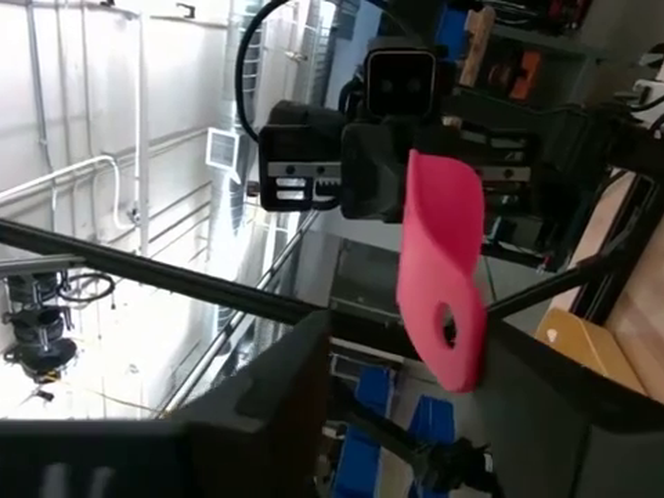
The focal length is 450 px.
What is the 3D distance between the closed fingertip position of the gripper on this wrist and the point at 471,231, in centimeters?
3.0

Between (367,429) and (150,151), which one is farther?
(150,151)

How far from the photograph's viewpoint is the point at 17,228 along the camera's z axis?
2.453 ft

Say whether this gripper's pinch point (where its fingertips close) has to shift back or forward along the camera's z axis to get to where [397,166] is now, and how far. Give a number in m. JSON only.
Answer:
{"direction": "forward", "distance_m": 0.132}

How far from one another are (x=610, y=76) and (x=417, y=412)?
2758mm

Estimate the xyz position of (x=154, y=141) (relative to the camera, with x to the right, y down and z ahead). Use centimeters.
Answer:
(-132.6, -80.1, 340.3)

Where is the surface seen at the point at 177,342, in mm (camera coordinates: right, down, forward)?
(-1474, 895, 4342)

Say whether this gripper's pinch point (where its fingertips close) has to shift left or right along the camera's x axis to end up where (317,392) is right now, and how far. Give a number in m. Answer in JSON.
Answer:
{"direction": "left", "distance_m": 0.018}

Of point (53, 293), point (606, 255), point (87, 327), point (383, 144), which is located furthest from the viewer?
point (87, 327)

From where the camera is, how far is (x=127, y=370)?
368.6 centimetres

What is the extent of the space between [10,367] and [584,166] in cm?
309.3

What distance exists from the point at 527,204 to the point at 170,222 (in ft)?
12.816

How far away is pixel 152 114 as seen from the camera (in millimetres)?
3303

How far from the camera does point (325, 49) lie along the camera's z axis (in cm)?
494.7

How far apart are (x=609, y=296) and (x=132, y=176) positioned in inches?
128.59

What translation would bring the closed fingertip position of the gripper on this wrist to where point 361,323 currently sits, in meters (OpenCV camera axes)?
(0.032, 0.097, 0.593)

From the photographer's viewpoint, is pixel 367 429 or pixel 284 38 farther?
pixel 284 38

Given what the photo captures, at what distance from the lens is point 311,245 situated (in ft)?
17.331

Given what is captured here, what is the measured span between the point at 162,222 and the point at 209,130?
36.41 inches

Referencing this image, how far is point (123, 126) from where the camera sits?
3.063m

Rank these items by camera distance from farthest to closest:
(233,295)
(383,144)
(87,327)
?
(87,327), (233,295), (383,144)

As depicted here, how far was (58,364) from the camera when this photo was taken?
2652 millimetres

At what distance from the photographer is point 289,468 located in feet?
0.221

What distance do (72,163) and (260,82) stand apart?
1956mm

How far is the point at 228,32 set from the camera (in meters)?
3.815

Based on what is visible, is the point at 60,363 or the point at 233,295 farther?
the point at 60,363

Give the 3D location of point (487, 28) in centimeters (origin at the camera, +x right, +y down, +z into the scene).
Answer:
(81.0, -114.7, 229.3)
